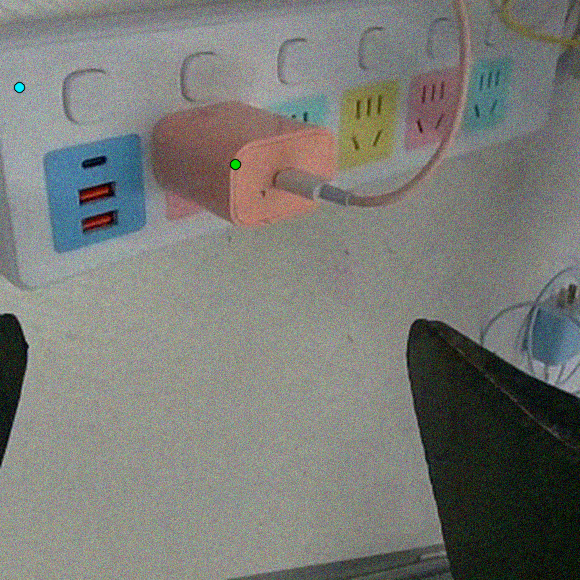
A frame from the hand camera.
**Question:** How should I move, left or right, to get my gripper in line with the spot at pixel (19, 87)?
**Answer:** Pretty sure it's left.

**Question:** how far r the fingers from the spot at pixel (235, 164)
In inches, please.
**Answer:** The fingertips are 2.7 inches from the spot at pixel (235, 164).

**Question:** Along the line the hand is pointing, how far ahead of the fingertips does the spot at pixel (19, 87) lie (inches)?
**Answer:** Estimated 3.2 inches.

